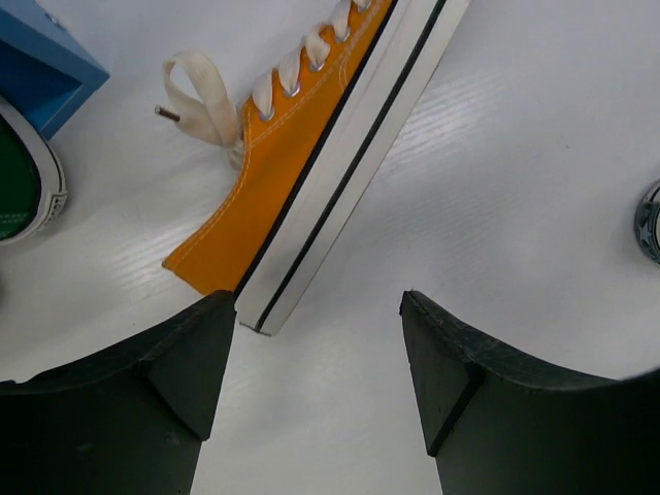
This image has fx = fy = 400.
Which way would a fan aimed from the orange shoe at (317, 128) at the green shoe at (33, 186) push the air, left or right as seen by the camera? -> left
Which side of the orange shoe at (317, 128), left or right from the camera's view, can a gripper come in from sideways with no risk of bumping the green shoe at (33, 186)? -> right
